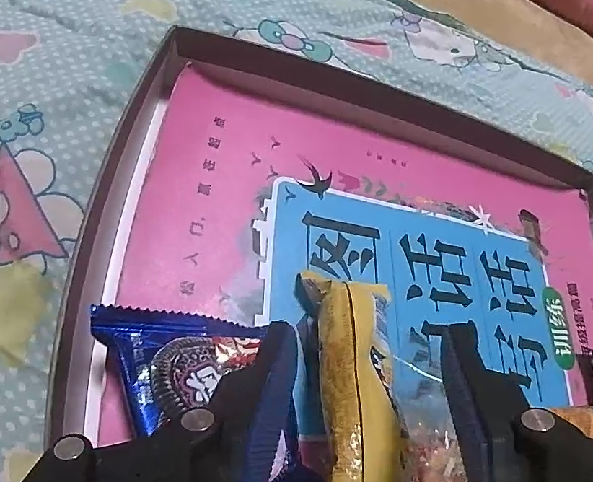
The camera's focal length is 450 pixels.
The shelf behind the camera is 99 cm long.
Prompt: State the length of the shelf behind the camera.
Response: 99 cm

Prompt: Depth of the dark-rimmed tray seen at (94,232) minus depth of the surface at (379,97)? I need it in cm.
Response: -8.7 centimeters

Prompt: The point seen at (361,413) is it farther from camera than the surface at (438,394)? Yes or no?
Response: No

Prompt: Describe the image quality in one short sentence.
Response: The photo is a little soft and grainy, but the main objects are easy to make out.

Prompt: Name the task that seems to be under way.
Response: Picking up a snack packet

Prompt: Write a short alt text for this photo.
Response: A gripper reaches over snack packets lying on a pink and blue Chinese-language book in a shallow box.

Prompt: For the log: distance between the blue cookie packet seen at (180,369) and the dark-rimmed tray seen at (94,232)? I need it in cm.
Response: 5.5 centimeters

